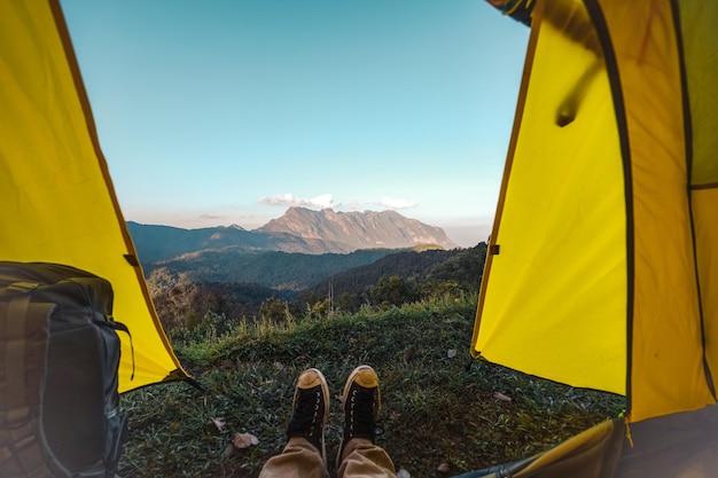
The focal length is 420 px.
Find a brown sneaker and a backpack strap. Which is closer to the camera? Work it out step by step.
Brown sneaker: pixel (360, 406), depth ≈ 95.8 cm
Backpack strap: pixel (121, 329), depth ≈ 82.7 cm
Compare the depths: 82.7 < 95.8
Closer to the camera: backpack strap
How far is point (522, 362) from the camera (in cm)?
103.3
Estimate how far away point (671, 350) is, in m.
0.841
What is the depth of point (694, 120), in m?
0.814
